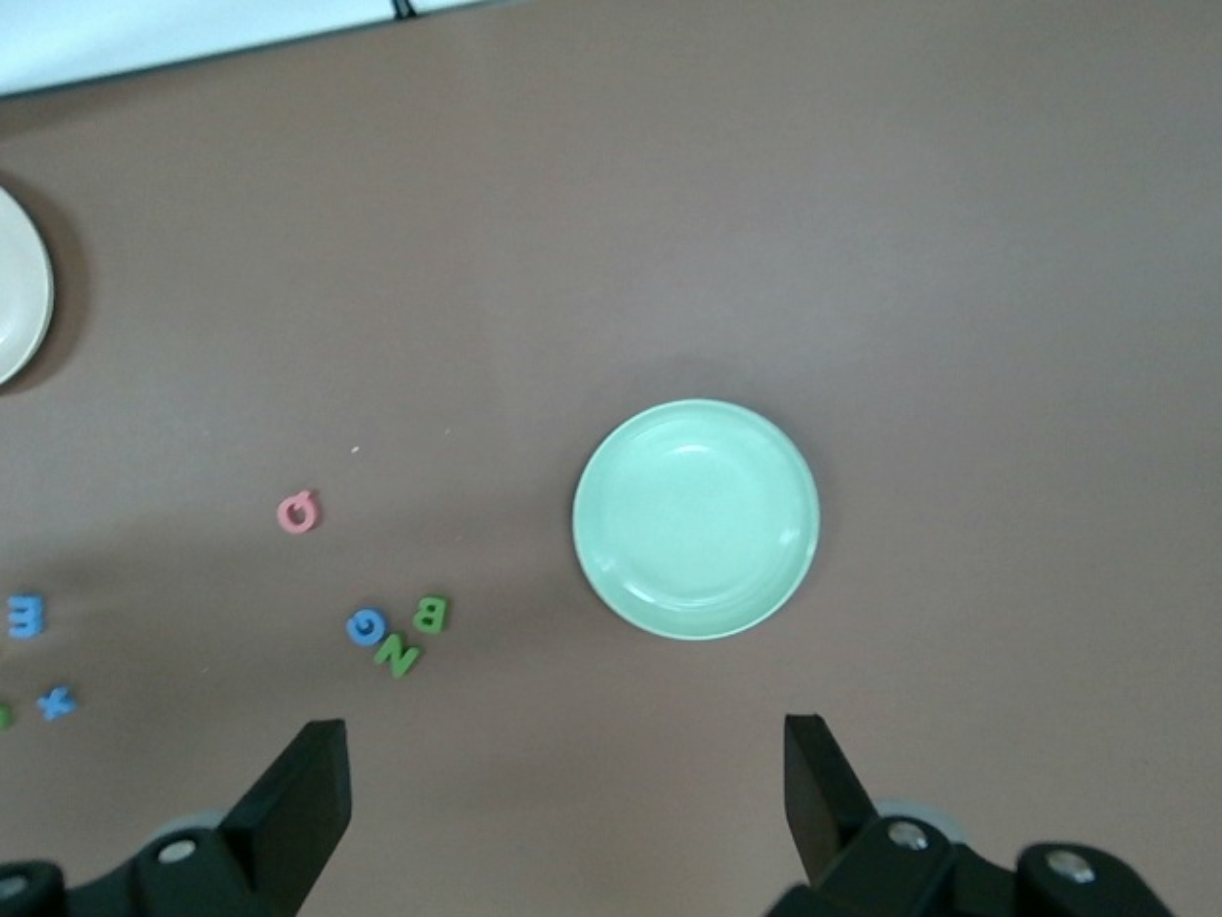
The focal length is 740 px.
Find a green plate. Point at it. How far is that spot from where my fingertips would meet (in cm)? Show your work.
Where the fingertips would meet: pixel (567, 730), depth ≈ 16.4 cm
Green plate: pixel (697, 516), depth ≈ 62.1 cm
Forward = object depth − fingertip depth = 62.1 − 16.4 = 45.7 cm
Right of the fingertips ≈ 8.0 cm
Down from the fingertips ≈ -1.3 cm
Total distance = √(forward² + right² + down²) = √(45.7² + 8.0² + (-1.3)²) = 46.4 cm
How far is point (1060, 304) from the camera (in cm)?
59.2
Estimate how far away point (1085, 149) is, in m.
0.58
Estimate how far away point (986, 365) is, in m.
0.60
